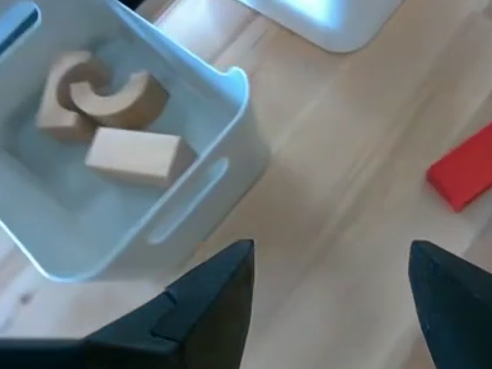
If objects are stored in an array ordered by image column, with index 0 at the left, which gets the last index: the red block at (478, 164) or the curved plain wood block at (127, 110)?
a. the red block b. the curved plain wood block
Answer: a.
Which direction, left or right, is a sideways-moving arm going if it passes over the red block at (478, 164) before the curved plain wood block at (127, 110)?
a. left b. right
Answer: a.
